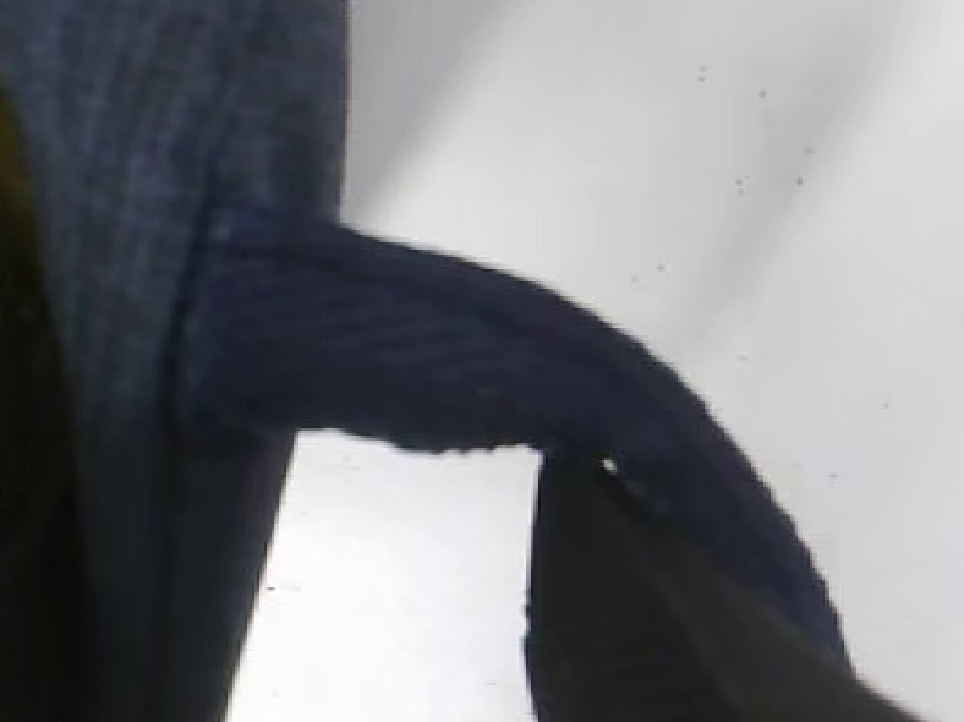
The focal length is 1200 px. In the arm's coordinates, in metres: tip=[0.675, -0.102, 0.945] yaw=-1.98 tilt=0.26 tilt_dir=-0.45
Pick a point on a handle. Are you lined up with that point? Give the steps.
Handle: pixel (517, 358)
Going straight down, the gripper lands at: (294, 292)
Error right in the picture ≈ 0.016 m
Error up in the picture ≈ 0.023 m (as if seen from straight overhead; perspective puts the point's pixel below the landing spot)
Picture right, in the arm's axes = (cos(yaw), sin(yaw)) = (cos(-1.98), sin(-1.98)) = (-0.398, -0.917)
Picture up, in the arm's axes = (-sin(yaw), cos(yaw)) = (0.917, -0.398)
Move = error right × picture right + error up × picture up = 0.016 × (-0.398, -0.917) + 0.023 × (0.917, -0.398) = (0.015, -0.024) m
New position = tip + move = (0.675, -0.102) + (0.015, -0.024) = (0.690, -0.126) m
Length of the move = √(0.015² + (-0.024)²) = 0.028 m
Lined up (within 0.02 m)? 0.028 ≥ 0.02, so no
